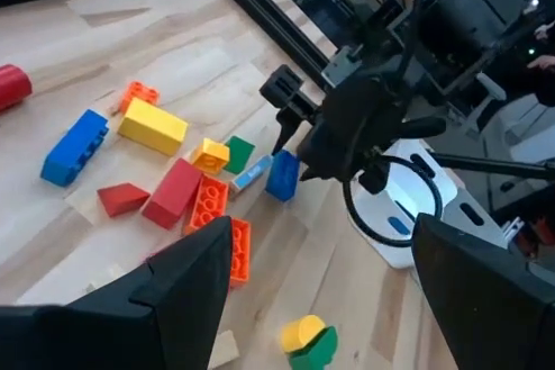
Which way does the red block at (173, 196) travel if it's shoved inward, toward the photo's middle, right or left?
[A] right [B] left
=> A
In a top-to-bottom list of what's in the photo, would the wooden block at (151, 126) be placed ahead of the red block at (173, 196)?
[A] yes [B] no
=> A
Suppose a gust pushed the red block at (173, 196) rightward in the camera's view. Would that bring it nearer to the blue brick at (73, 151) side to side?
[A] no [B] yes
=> A
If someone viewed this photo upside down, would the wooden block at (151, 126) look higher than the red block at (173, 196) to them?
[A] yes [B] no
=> B
